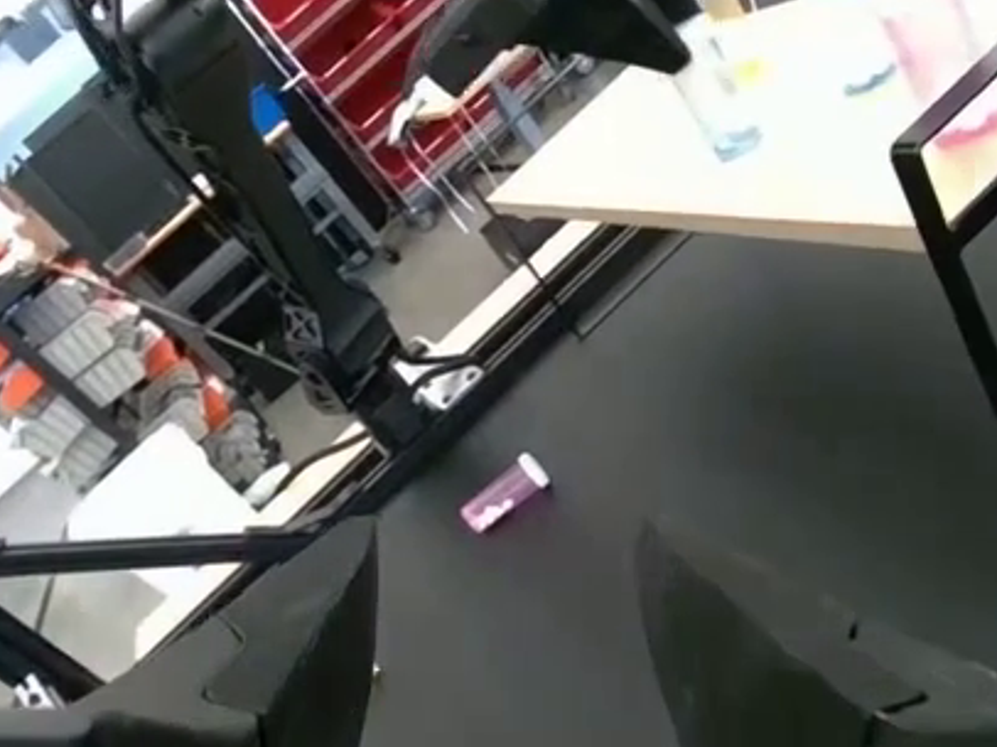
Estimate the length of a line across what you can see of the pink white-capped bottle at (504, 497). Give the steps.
Real span ≈ 6.3 cm
Edge pixels: (472, 527), (538, 467)
Span in the image = √((538 - 472)² + (527 - 467)²) = 89 px
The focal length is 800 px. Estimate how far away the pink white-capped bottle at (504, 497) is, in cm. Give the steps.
Depth = focal length × real span / span in the image = 800 × 6.3 / 89 = 56.6 cm
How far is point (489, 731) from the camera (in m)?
0.432
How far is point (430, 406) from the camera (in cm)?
70.9
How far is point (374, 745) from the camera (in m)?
0.482
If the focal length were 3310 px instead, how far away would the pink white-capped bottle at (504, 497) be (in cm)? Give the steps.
Depth = focal length × real span / span in the image = 3310 × 6.3 / 89 = 234.3 cm
